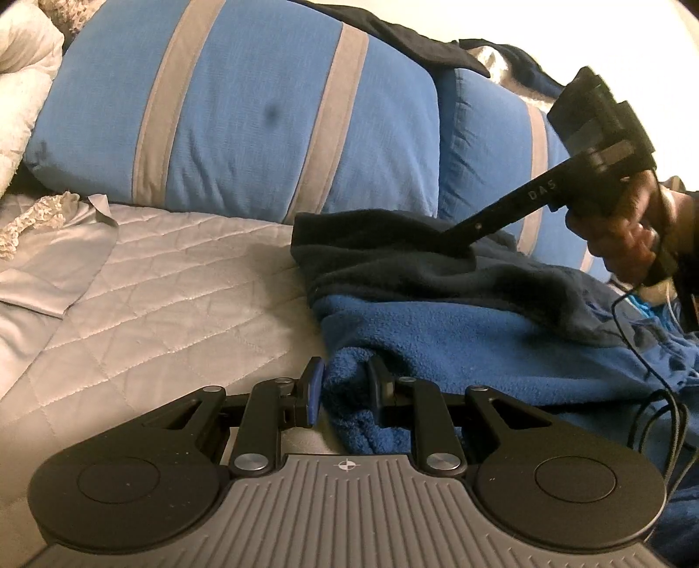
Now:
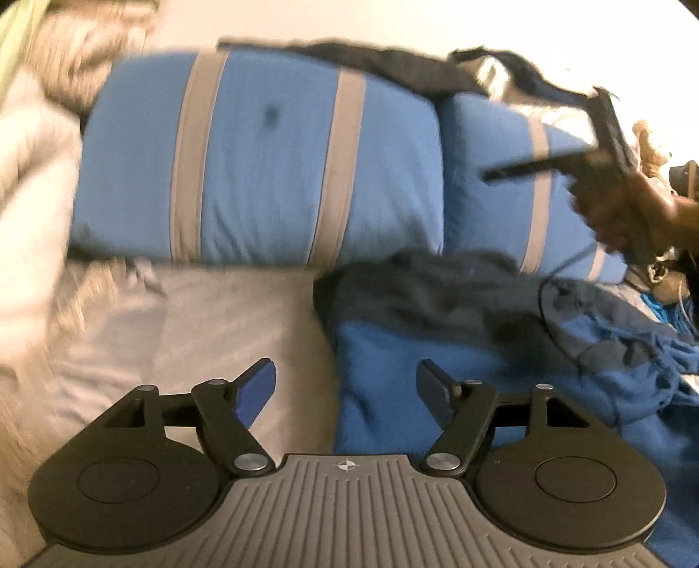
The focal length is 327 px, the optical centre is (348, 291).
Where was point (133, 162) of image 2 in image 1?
[110, 80]
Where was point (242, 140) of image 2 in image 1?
[232, 68]
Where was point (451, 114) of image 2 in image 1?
[452, 84]
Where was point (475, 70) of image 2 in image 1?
[475, 54]
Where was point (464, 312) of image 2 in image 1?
[481, 259]
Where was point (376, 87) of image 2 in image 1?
[379, 42]
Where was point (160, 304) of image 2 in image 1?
[109, 236]
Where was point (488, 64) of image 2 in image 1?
[487, 52]
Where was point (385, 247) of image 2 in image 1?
[376, 204]
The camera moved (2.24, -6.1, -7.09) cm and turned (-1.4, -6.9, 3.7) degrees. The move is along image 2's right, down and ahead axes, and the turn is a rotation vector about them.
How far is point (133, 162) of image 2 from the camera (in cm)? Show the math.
In image 1: (110, 80)
Lens distortion: too large to triangulate
Estimated depth ≈ 32.8 cm
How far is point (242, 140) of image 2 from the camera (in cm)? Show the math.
In image 1: (232, 68)
Lens distortion: too large to triangulate
Estimated depth ≈ 37.2 cm
